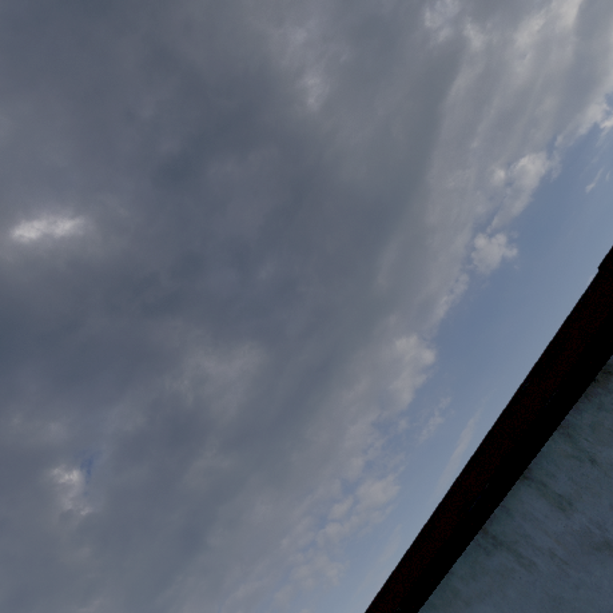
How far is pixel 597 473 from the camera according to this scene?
2414 mm

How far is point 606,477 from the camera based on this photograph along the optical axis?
94.0 inches

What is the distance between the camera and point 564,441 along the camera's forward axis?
253 cm

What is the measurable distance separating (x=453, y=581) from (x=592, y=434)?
132 cm

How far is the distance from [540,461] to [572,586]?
69cm

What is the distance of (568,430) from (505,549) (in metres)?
0.84

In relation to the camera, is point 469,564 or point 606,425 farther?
point 469,564

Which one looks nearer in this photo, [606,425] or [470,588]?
[606,425]

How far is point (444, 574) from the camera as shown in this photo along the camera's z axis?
2799mm

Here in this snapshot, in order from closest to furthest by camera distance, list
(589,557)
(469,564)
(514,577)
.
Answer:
(589,557) < (514,577) < (469,564)

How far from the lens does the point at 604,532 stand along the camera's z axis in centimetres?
236

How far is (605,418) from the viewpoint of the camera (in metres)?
2.43

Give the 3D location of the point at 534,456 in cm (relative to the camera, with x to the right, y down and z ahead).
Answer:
(131, 90, 257)

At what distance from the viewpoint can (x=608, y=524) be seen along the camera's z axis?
2353 millimetres

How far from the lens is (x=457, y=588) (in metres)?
2.79

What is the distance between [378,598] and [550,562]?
4.09ft

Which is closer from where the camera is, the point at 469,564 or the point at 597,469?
the point at 597,469

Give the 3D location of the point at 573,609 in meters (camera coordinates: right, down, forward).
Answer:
(1.47, 1.71, 2.39)

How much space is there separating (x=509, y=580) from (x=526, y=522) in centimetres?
39

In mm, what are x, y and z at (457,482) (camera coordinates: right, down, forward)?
(959, 1169, 2789)

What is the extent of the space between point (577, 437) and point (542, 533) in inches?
23.9

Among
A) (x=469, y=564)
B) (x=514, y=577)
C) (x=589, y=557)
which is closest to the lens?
(x=589, y=557)

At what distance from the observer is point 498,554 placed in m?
2.66
